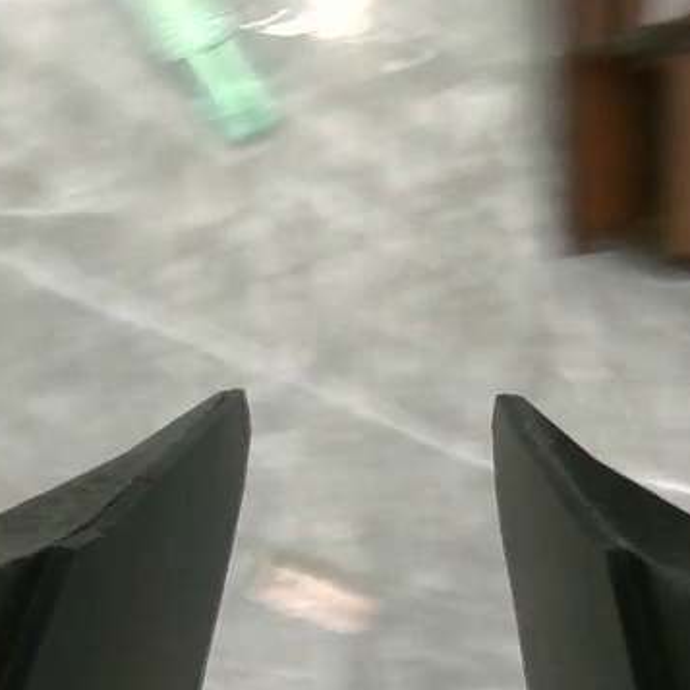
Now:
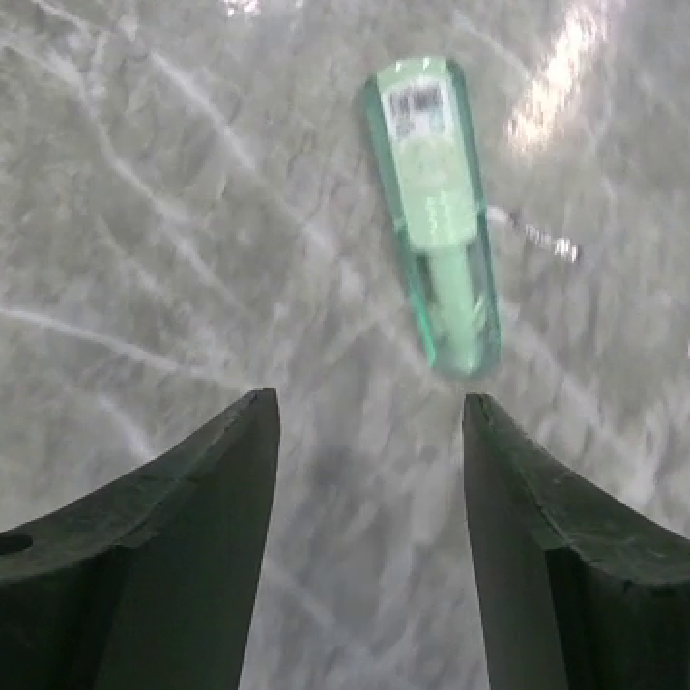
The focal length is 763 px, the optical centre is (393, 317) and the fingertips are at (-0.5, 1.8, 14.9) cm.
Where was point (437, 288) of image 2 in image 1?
[202, 83]
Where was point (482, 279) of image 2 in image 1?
[234, 68]
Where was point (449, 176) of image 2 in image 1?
out of view
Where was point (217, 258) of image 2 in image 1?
[41, 124]
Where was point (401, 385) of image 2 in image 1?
[205, 166]
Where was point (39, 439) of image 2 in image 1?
out of view
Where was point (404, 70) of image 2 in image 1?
out of view
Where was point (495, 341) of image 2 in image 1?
[261, 109]
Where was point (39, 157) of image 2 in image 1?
out of view
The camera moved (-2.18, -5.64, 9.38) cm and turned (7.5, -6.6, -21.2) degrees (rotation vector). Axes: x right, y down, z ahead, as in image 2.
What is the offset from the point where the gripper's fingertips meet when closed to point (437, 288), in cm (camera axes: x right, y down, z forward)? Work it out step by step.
Same point in image 1: (202, 83)
Lens distortion: small
Corrected for the turn = (202, 83) rotated by (-7.5, 6.6, 21.2) degrees = (370, 155)
Parallax in y = 155 - 288 = -133 px
Pixels from centre = 155 - 317 = -162 px
Depth = (focal length * move down - pixels from centre * move ahead) / parallax = (763 * (-5.64) - (-162) * 9.38) / (-133) = (-4303.32 - (-1519.56)) / (-133) = -2783.76 / (-133) = 20.9 cm
Right of the camera = (x - centre x) * depth / focal length = (437 - 393) * 20.9 / 763 = 1.2 cm
Down from the camera = (y - centre y) * depth / focal length = (288 - 317) * 20.9 / 763 = -0.8 cm
Offset = (right, down, depth) - fingertips = (1.2, -0.8, 20.9) - (-0.5, 1.8, 14.9) = (1.7, -2.6, 6.0) cm
If I closed now, would that point be between the fingertips? no
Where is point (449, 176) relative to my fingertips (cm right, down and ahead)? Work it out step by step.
Same point in image 1: out of view, so can't triangulate
Depth by eye ≈ 19.9 cm
Right of the camera = (x - centre x) * depth / focal length = (449 - 393) * 19.9 / 763 = 1.5 cm
Down from the camera = (y - centre y) * depth / focal length = (176 - 317) * 19.9 / 763 = -3.7 cm
Offset = (right, down, depth) - fingertips = (1.5, -3.7, 19.9) - (-0.5, 1.8, 14.9) = (2.0, -5.5, 5.0) cm
If I closed now, would that point be between the fingertips? no
